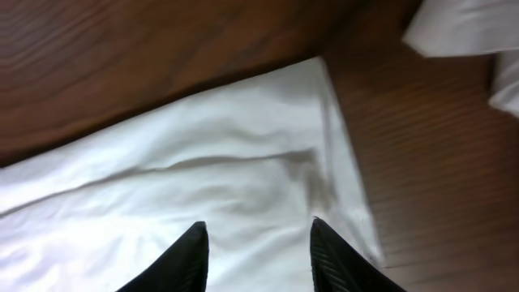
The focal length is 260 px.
**How far left or right of the fingertips is the white cloth seen at (460, 27) in cm? Use a full sentence.**
Relative to the jaws, the side-to-side position of the white cloth seen at (460, 27) is 9.8 cm to the right.

**What is the current distance between the fingertips and the white fabric seen at (233, 159) in cm? Use a full sentence.**
The gap between the jaw tips and the white fabric seen at (233, 159) is about 9.4 cm.

**Would the gripper still be short of the white cloth seen at (460, 27) after advancing 2.7 cm in the direction it points?**
Yes

